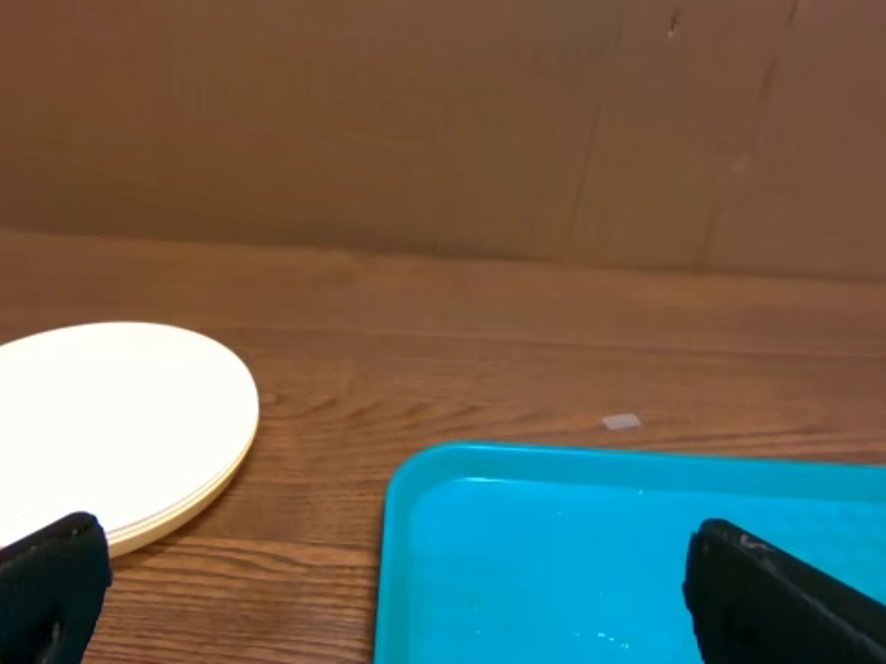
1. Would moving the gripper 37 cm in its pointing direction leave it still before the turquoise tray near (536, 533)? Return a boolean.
false
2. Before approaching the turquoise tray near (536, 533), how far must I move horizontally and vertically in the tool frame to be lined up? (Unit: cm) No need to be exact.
The in-plane displacement from the gripper axis to the turquoise tray near (536, 533) amounts to 7 cm right and 16 cm down.
